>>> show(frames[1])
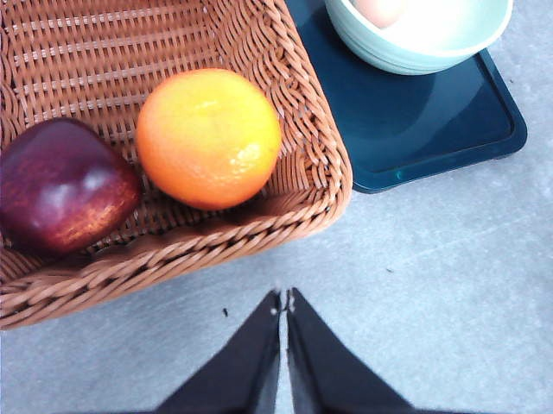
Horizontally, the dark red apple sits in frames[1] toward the left.
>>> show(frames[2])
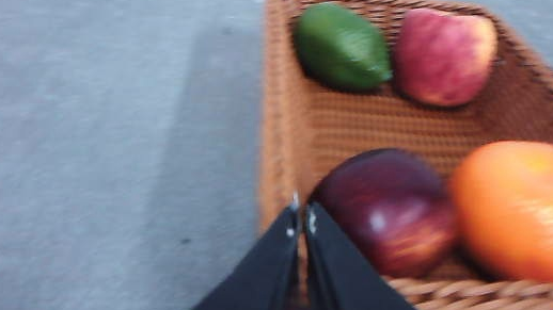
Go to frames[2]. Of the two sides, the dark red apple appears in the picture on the right.
